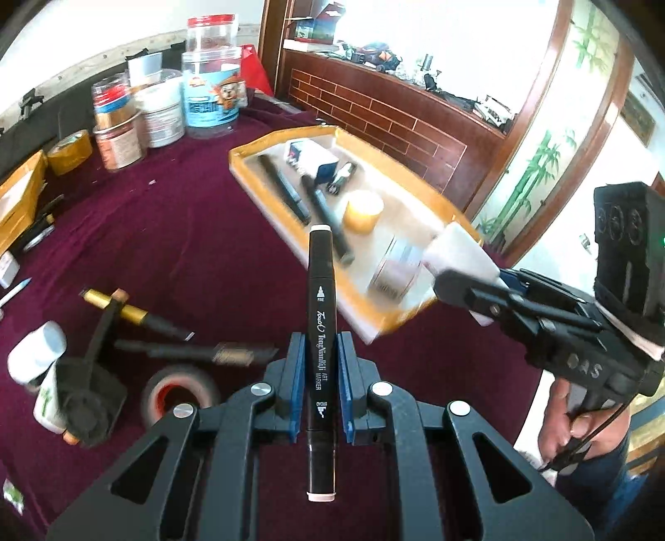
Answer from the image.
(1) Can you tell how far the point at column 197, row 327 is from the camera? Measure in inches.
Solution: Roughly 7.6 in.
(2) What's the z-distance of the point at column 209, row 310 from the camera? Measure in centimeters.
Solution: The camera is 20.5 cm from the point at column 209, row 310.
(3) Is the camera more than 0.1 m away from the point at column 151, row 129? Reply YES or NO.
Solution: YES
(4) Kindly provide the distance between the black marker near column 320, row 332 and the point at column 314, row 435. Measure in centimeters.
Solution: About 4.7 cm, straight-line.
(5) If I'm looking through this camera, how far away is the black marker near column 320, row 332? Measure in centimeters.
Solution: It's about 11.5 cm away.
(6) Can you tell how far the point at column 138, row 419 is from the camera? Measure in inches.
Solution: Estimated at 5.4 in.
